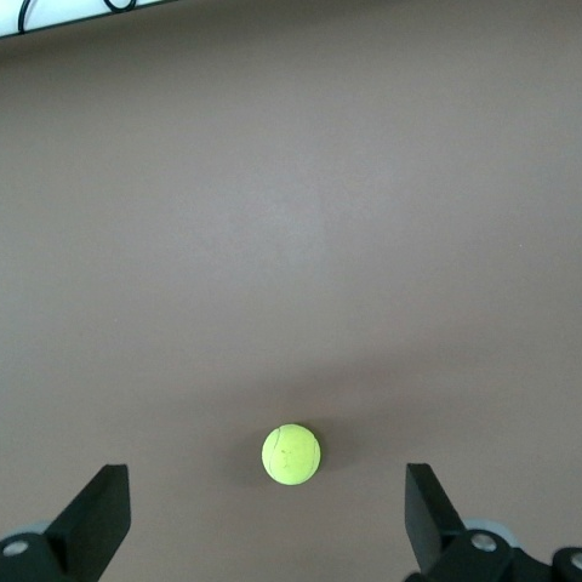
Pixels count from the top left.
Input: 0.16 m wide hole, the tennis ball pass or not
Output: Yes.
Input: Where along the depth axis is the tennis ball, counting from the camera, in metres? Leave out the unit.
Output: 0.51
